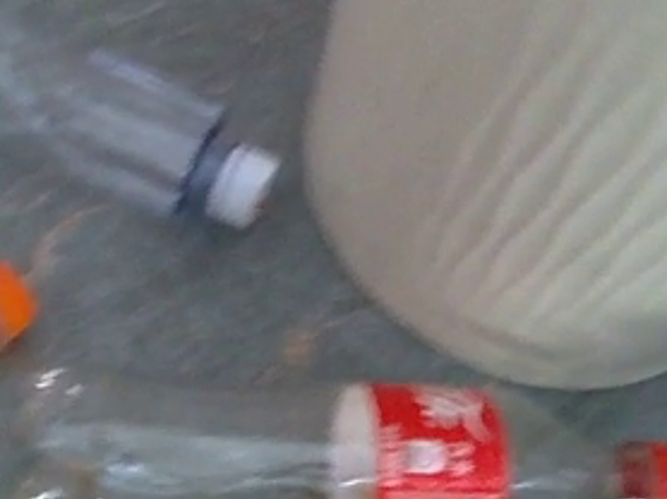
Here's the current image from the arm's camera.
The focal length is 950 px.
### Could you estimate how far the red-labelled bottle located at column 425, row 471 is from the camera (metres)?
Close to 0.315 metres.

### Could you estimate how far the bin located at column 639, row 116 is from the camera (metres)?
Close to 0.266 metres.

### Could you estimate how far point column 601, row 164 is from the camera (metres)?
Close to 0.286 metres.

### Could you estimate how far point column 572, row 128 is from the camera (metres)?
Close to 0.281 metres.

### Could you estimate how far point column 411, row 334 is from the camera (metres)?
Close to 0.413 metres.

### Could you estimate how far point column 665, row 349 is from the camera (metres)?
Close to 0.387 metres.

